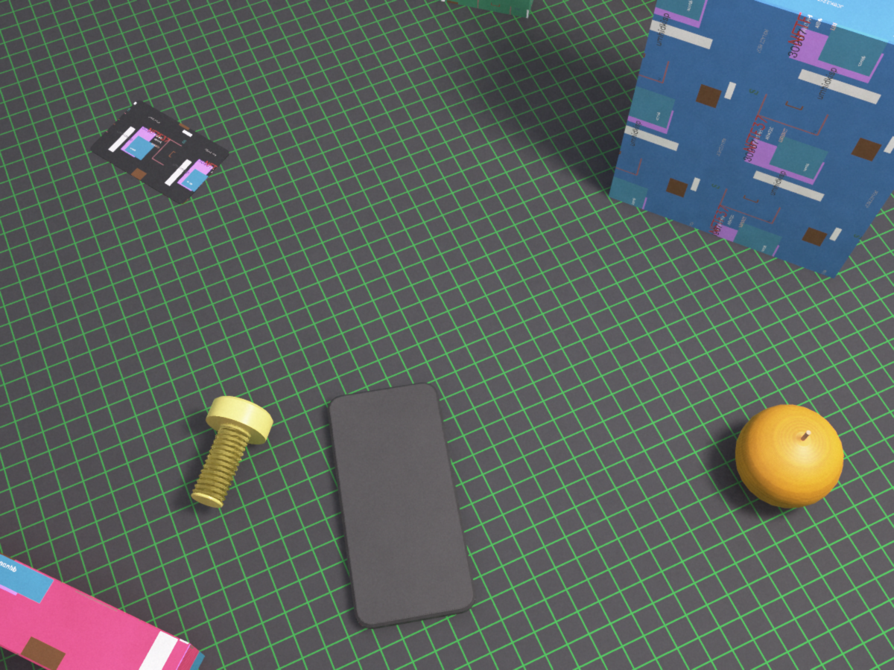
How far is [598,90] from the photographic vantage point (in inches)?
30.35

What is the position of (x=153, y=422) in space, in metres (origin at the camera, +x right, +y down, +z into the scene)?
(-0.183, 0.054, 0.653)

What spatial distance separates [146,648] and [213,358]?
19.2 centimetres

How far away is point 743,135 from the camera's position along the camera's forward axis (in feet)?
2.036

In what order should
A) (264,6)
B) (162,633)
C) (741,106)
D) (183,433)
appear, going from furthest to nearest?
(264,6) > (183,433) > (741,106) > (162,633)

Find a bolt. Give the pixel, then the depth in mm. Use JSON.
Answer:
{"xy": [229, 445], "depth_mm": 619}

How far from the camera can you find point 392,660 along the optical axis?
1.934ft

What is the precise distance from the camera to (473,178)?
0.736 meters

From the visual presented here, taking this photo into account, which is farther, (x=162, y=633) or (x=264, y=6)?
(x=264, y=6)

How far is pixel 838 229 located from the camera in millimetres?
656

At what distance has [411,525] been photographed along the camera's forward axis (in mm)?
616

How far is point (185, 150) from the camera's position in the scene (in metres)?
0.745

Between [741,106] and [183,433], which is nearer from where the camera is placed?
[741,106]

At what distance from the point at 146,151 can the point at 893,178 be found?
0.492 m

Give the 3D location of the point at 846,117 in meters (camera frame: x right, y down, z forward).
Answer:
(0.219, -0.119, 0.575)

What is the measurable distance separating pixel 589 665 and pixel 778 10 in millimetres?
366

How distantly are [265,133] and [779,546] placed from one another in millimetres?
444

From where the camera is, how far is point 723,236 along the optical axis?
71.1 centimetres
